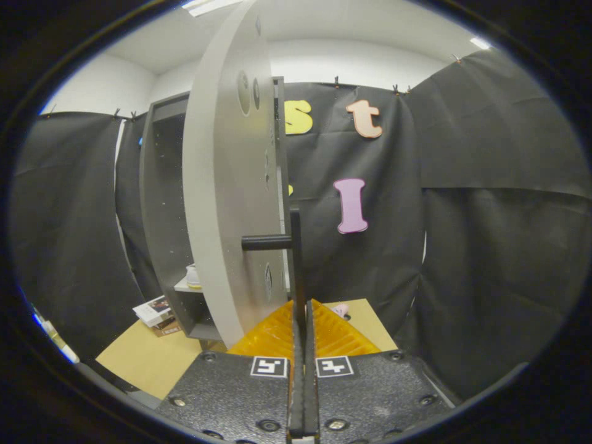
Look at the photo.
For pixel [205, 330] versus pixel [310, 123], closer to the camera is pixel [205, 330].
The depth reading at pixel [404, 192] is 36.7cm.
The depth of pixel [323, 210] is 36.9cm.
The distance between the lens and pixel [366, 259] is 38.9cm.
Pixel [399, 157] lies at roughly 35.9cm from the camera.
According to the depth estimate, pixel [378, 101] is 34.0cm from the camera.
